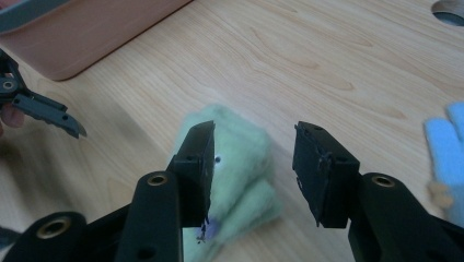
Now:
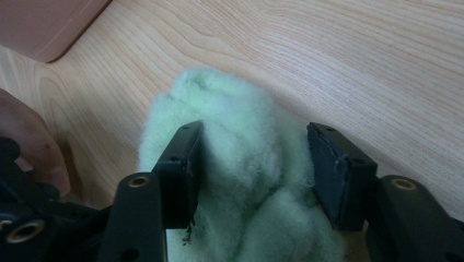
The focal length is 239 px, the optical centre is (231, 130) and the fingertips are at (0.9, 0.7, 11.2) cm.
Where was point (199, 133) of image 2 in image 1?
[211, 134]
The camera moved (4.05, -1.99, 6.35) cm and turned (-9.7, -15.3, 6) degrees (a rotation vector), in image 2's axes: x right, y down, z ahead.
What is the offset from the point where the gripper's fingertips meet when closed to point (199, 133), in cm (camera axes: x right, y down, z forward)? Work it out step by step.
Match in image 1: (211, 134)
Lens distortion: small
Corrected for the turn = (211, 134) rotated by (9.7, 15.3, -6) degrees = (274, 92)
Shift in x = 274 - 199 = 75 px
Pixels from centre = 274 - 231 = 43 px
Depth = (focal length * move right - pixels from centre * move ahead) / shift = (239 * 4.05 - 43 * 6.35) / 75 = (967.95 - 273.05) / 75 = 694.9 / 75 = 9.3 cm
Right of the camera = (x - centre x) * depth / focal length = (199 - 231) * 9.3 / 239 = -1.2 cm
Down from the camera = (y - centre y) * depth / focal length = (133 - 130) * 9.3 / 239 = 0.1 cm
From the fingertips = (right, down, depth) - fingertips = (-1.2, 0.1, 9.3) - (0.9, 0.7, 11.2) = (-2.1, -0.6, -1.9) cm
Between the fingers? maybe
